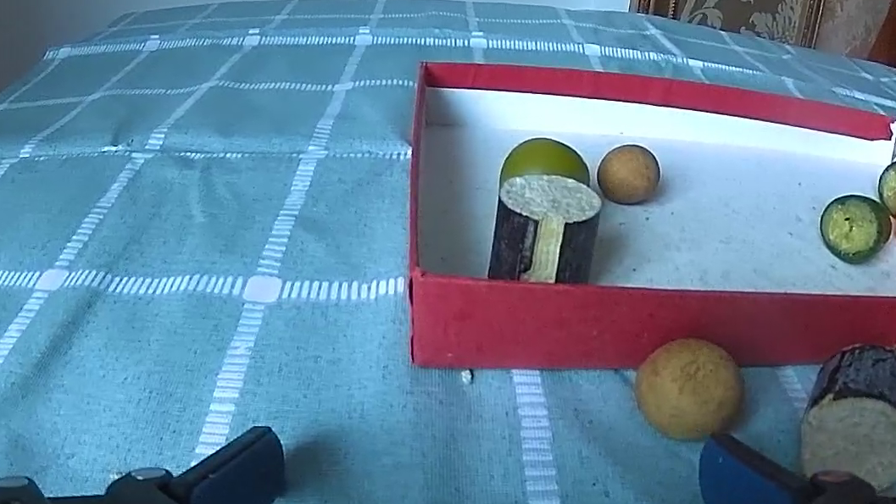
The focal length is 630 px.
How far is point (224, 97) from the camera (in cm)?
34.6
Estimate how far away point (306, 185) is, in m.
0.269
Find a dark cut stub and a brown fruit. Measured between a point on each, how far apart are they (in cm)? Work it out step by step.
Dark cut stub: pixel (859, 418), depth ≈ 14.5 cm
Brown fruit: pixel (689, 387), depth ≈ 15.8 cm
Offset across the image ≈ 4.7 cm
Depth offset = 15.8 − 14.5 = 1.3 cm
Distance = √(offset across the image² + depth offset²) = √(4.7² + 1.3²) = 4.9 cm
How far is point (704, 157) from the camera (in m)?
0.317
